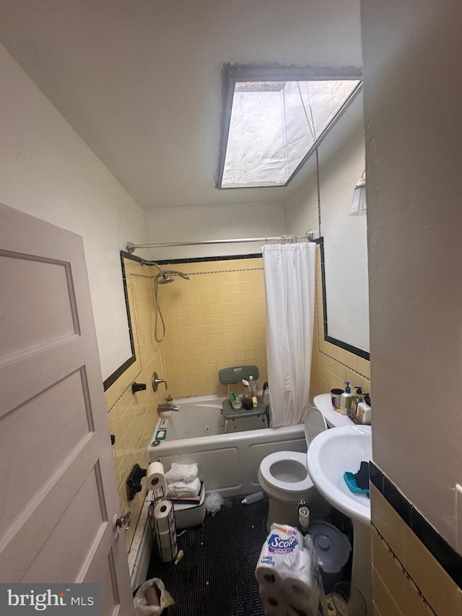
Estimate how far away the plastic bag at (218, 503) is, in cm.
175.5
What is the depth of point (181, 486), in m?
1.605
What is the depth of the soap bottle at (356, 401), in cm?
137.8
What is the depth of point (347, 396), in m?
1.399
